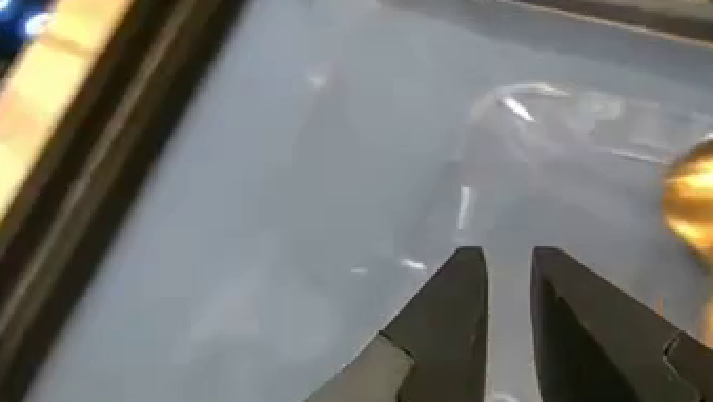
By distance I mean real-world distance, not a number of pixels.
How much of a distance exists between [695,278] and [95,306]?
0.982 ft

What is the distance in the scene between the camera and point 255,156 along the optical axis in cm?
35.8

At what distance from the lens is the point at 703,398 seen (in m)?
0.059

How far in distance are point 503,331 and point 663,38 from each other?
0.433 ft

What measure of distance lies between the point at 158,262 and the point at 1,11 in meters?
1.564

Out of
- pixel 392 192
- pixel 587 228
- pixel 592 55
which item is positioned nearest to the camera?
pixel 587 228

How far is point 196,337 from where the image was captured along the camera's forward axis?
13.38 inches

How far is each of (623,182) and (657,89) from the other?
0.131ft

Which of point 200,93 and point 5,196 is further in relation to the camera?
point 5,196

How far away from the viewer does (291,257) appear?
324mm

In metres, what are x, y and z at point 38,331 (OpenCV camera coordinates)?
(-0.163, 0.067, 0.387)

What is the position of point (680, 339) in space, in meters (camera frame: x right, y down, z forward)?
(0.035, 0.015, 0.071)

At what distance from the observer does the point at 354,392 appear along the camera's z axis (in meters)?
0.064

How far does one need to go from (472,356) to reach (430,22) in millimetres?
275

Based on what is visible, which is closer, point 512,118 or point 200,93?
point 512,118

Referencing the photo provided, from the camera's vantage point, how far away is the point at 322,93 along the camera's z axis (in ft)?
1.137

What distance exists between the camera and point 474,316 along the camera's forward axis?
0.257ft

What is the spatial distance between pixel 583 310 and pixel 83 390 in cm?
34.1

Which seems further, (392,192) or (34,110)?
(34,110)

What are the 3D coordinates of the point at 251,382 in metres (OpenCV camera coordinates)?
(-0.045, 0.079, 0.315)

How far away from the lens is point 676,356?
0.067 meters

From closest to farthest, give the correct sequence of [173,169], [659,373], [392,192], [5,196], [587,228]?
[659,373]
[587,228]
[392,192]
[173,169]
[5,196]

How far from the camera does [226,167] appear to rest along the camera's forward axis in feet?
1.203
